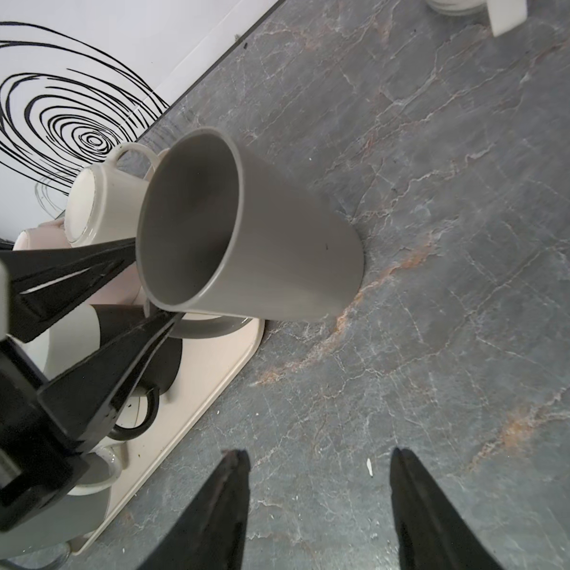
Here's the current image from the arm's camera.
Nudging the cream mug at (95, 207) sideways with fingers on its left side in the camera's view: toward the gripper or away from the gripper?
toward the gripper
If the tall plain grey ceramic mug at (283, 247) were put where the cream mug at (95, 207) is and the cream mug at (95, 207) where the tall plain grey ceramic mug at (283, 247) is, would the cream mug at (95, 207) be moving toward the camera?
yes
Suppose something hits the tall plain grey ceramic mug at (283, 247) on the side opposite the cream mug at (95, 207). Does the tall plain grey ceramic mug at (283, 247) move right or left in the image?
left
